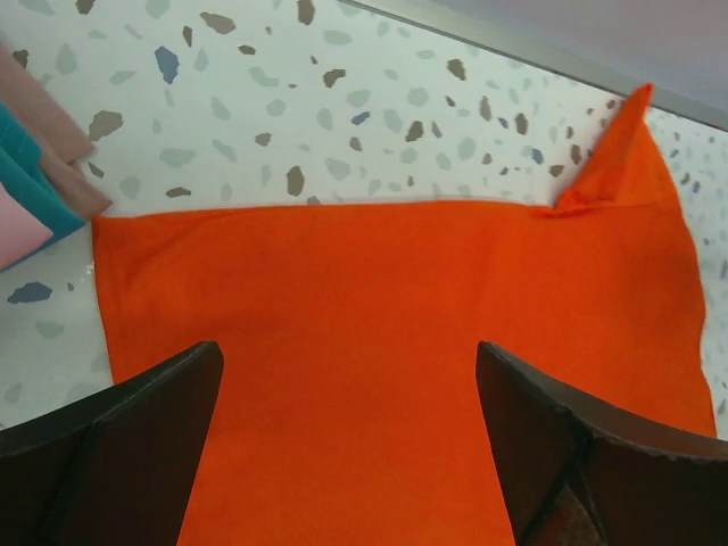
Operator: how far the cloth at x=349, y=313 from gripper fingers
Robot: about 17.0 centimeters
